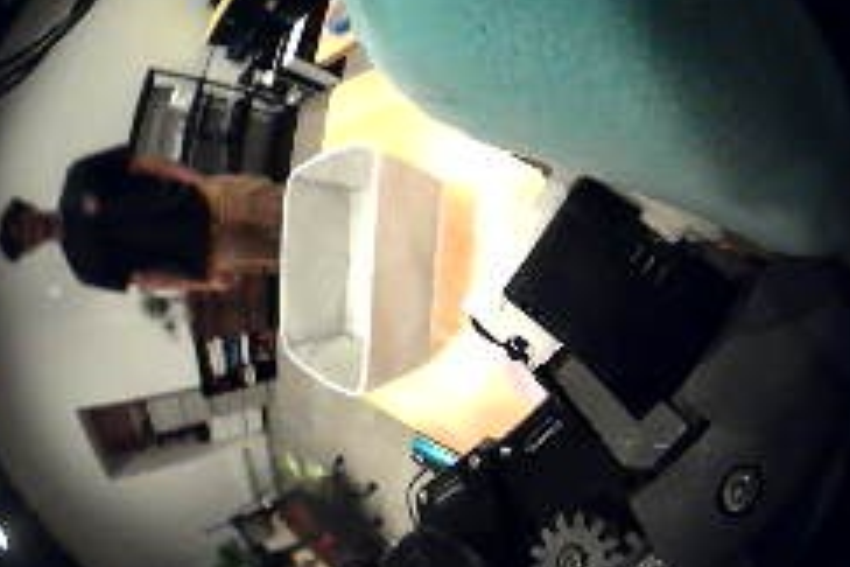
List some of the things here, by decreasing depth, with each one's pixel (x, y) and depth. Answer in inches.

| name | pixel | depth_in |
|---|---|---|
| black shelf | [211, 127] | 73.2 |
| white plastic bin | [358, 267] | 21.6 |

